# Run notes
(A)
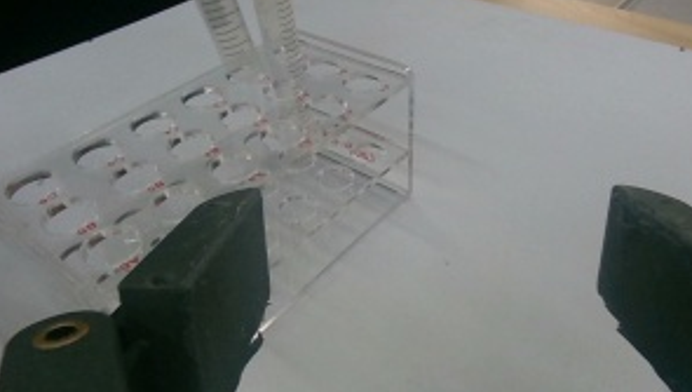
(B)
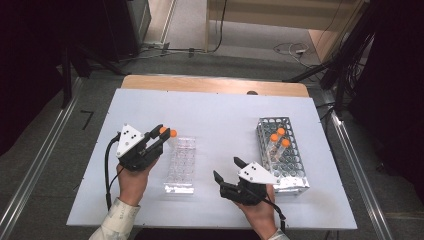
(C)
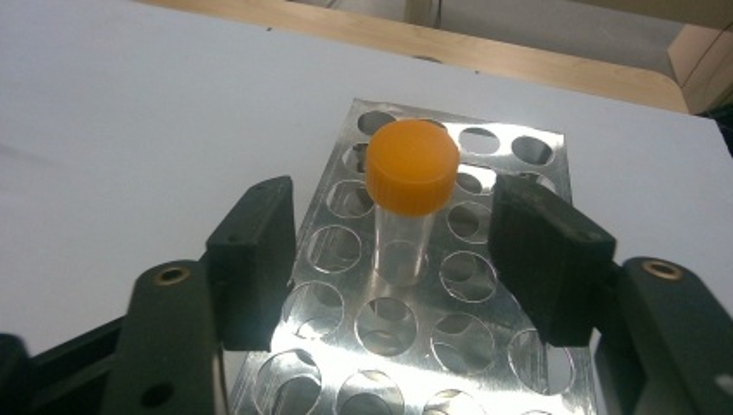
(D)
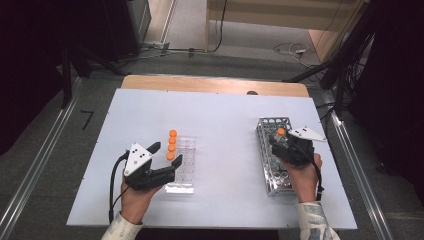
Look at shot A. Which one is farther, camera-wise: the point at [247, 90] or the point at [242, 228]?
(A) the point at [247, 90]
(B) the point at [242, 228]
A

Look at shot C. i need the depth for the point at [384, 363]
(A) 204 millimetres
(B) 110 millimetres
B

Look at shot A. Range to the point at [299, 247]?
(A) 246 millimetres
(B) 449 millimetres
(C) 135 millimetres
A

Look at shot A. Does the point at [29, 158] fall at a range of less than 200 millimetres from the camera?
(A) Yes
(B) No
B

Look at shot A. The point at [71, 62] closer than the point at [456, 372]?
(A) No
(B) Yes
A

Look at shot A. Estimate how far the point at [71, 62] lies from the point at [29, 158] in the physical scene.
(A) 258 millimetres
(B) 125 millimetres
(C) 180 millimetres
B

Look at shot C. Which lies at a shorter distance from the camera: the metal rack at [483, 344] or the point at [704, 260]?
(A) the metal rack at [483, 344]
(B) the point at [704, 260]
A

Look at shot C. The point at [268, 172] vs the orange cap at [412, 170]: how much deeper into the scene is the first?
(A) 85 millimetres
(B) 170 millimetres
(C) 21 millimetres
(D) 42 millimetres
B

